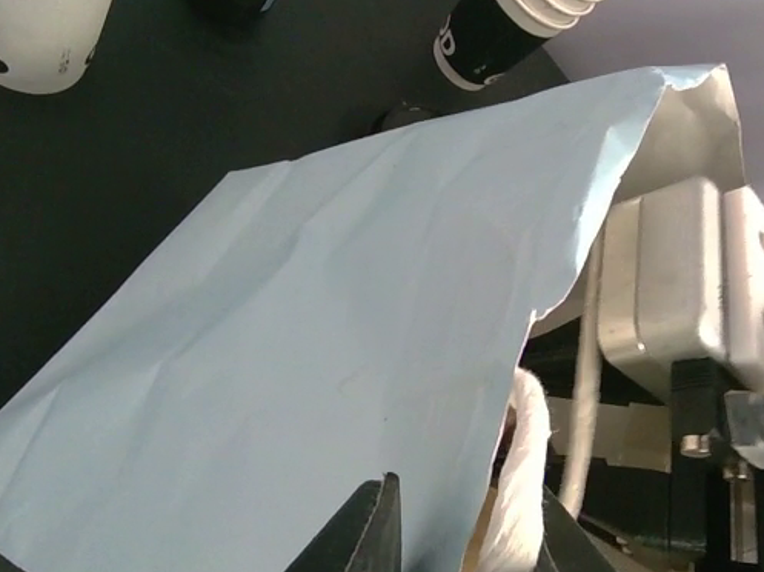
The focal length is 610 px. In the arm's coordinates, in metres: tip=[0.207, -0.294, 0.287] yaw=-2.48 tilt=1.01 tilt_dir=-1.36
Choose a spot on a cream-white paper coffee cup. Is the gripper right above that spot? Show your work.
Cream-white paper coffee cup: pixel (29, 23)
Where the gripper would land: (150, 547)
Gap right in the picture ≈ -0.110 m
Gap up in the picture ≈ 0.226 m
Picture right, in the arm's axes = (cos(yaw), sin(yaw)) = (cos(-2.48), sin(-2.48)) = (-0.789, -0.614)
Picture up, in the arm's axes = (-sin(yaw), cos(yaw)) = (0.614, -0.789)
Move = gap right · picture right + gap up · picture up = -0.110 · (-0.789, -0.614) + 0.226 · (0.614, -0.789) = (0.226, -0.111) m
Target = tip + move = (0.207, -0.294) + (0.226, -0.111) = (0.433, -0.405) m
Length of the move = √(0.226² + (-0.111)²) = 0.252 m
Lined up (within 0.02 m)? 0.252 ≥ 0.02, so no
